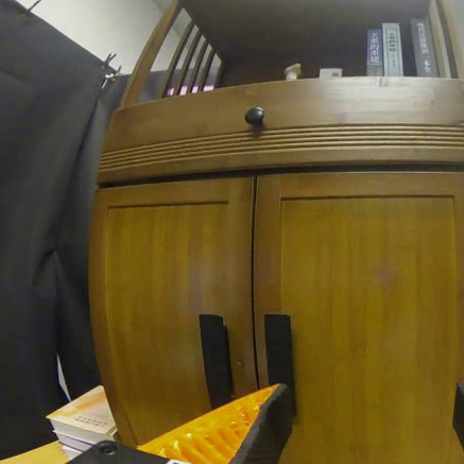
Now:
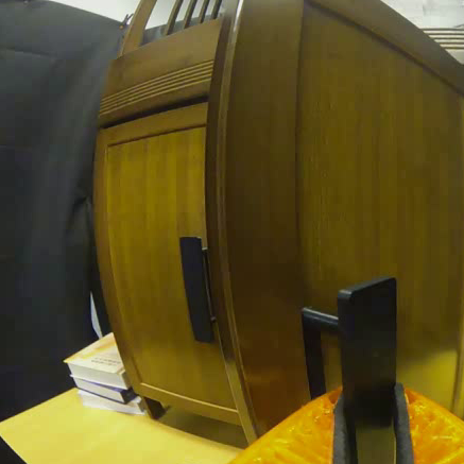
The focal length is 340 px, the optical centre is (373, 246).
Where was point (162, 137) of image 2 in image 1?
[173, 208]
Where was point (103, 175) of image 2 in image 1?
[101, 237]
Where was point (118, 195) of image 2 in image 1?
[118, 262]
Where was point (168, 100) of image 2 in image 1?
[180, 169]
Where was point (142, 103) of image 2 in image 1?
[150, 167]
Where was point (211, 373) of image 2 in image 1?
hidden
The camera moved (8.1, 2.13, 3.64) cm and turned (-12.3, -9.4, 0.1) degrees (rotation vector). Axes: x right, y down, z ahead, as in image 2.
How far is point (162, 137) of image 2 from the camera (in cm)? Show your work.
Match in image 1: (173, 208)
Lens distortion: too large to triangulate
Depth ≈ 35.6 cm
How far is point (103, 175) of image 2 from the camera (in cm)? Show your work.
Match in image 1: (101, 237)
Lens distortion: too large to triangulate
Depth ≈ 37.2 cm
